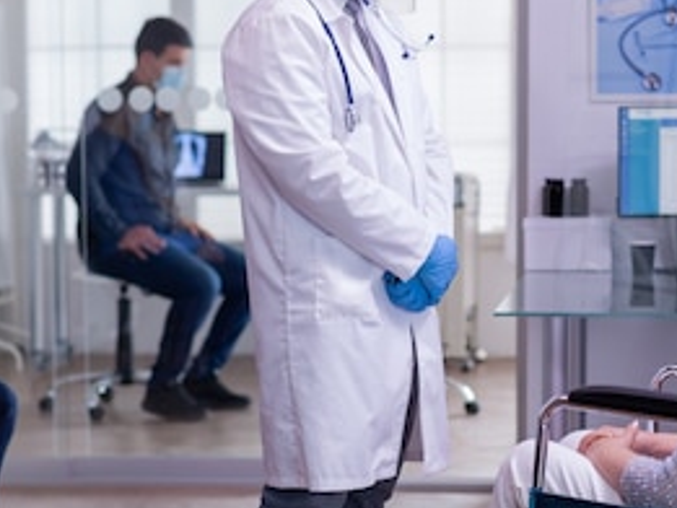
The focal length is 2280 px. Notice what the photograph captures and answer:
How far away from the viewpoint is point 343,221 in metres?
3.53

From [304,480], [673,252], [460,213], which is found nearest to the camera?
[304,480]

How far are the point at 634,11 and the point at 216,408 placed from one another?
1594 mm

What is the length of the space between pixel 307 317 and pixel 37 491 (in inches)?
108

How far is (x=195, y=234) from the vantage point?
6.20 m

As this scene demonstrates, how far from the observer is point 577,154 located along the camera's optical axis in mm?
5725

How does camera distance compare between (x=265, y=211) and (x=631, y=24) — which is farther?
(x=631, y=24)

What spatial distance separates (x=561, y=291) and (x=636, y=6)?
937 mm

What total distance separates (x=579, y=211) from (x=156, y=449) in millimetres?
1436

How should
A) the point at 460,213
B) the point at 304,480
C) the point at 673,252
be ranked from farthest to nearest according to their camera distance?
the point at 460,213 > the point at 673,252 > the point at 304,480

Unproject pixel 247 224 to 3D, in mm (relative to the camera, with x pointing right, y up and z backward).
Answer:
(-144, 47, -3638)

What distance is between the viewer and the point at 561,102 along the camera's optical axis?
5.72m

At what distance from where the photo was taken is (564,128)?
18.8 ft

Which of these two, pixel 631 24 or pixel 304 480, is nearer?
pixel 304 480

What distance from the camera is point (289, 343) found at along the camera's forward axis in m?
3.59

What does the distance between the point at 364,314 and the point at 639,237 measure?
2.01 metres

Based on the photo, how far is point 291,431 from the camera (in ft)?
11.8

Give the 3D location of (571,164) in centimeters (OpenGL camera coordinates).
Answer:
(59, 23, -573)

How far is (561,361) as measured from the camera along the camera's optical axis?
5.69 metres

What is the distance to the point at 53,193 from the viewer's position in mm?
6215

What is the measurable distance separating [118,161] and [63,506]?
944mm

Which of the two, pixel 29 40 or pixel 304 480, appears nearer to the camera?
pixel 304 480

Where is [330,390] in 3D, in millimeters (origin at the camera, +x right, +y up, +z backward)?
(-12, -213, -3573)
